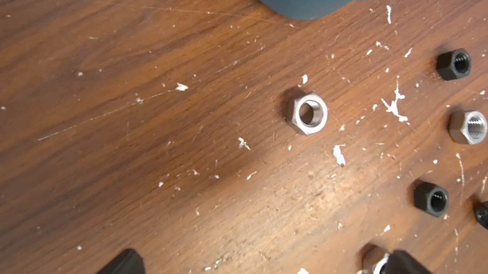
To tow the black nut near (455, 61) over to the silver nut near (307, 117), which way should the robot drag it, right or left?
left
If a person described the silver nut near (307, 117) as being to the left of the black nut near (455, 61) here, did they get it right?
yes
